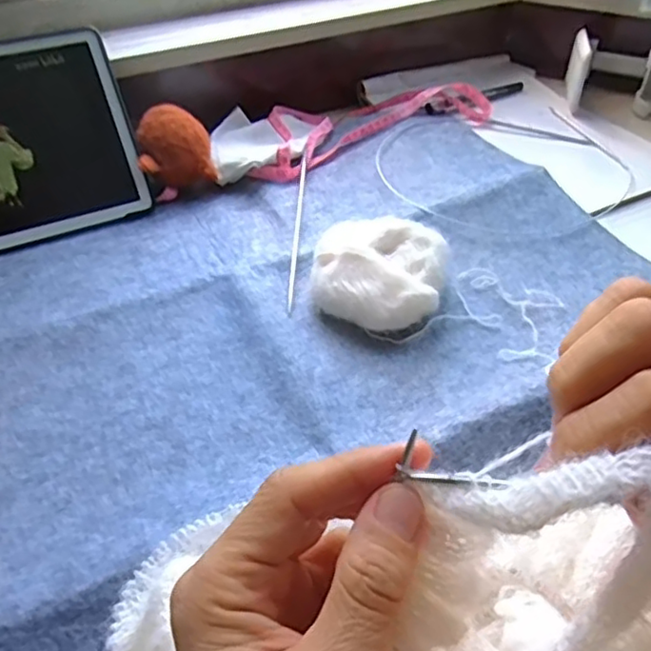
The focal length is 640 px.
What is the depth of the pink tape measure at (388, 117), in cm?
65.6
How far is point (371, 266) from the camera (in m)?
0.445
